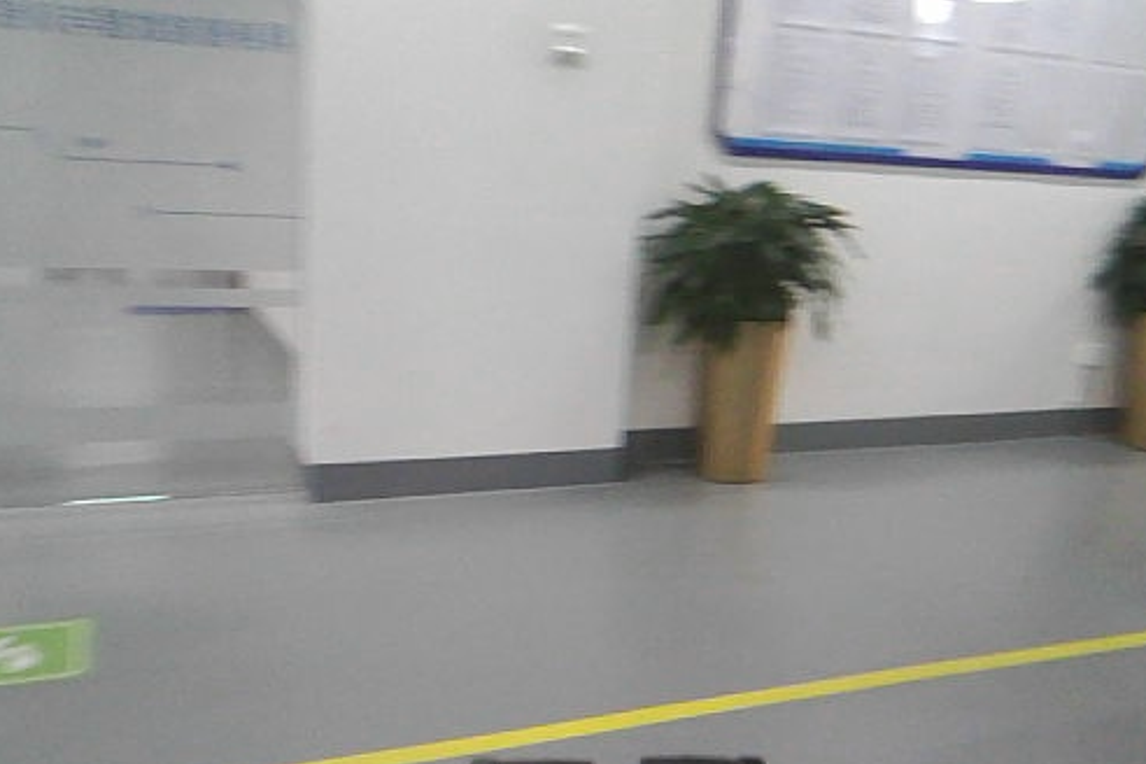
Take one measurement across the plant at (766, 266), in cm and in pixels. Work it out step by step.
True size ≈ 61.2 cm
Edges: (647, 257), (837, 272)
Size in pixels = sqrt((837 - 647)^2 + (272 - 257)^2) = 191 px
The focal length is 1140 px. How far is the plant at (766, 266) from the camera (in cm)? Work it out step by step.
Depth = focal length * true size / size in pixels = 1140 * 61.2 / 191 = 365.3 cm
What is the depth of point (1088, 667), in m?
2.440
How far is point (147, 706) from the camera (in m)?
2.078
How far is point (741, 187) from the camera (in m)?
3.661
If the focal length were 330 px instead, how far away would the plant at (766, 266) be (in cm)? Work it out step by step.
Depth = focal length * true size / size in pixels = 330 * 61.2 / 191 = 105.7 cm
